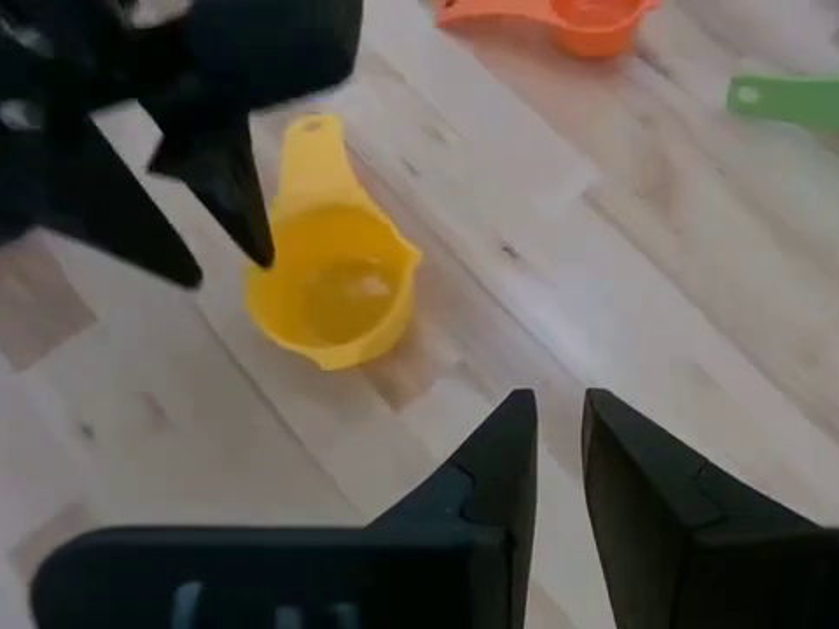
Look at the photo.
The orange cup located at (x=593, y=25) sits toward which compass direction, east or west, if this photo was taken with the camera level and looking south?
west

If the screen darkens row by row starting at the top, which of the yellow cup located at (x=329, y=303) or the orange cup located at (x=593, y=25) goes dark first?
the orange cup

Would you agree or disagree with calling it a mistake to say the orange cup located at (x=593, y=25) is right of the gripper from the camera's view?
disagree

